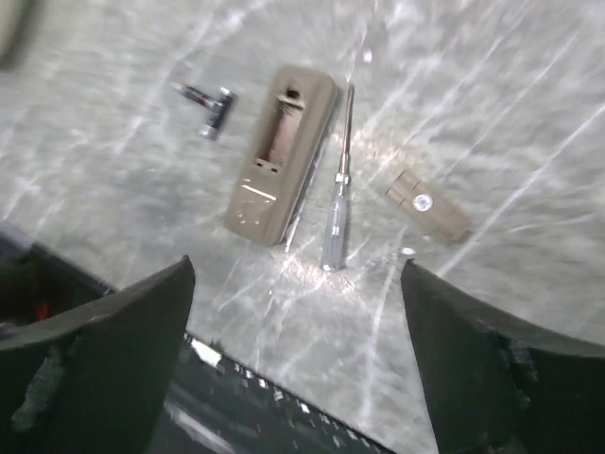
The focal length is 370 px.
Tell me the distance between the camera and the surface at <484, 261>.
9.4 inches.
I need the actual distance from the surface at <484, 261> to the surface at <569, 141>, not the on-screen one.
3.5 inches.
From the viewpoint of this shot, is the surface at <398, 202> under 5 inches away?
No.
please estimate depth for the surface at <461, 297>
4.1 inches.
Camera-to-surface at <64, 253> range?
14.7 inches.
